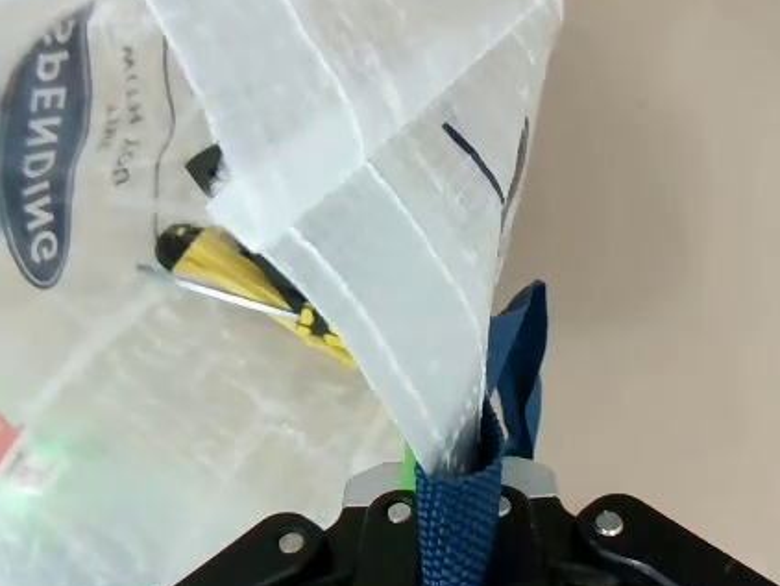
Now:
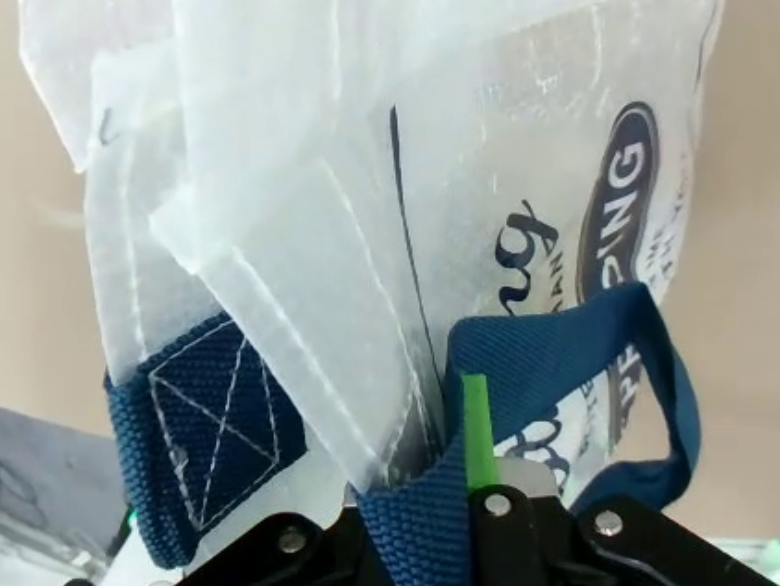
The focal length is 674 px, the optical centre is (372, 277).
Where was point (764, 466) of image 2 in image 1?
hidden
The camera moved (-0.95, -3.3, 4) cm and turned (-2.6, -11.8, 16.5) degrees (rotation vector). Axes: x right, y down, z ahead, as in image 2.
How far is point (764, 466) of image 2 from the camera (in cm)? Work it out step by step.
In image 1: hidden, so can't triangulate
Depth by eye ~ 37.5 cm
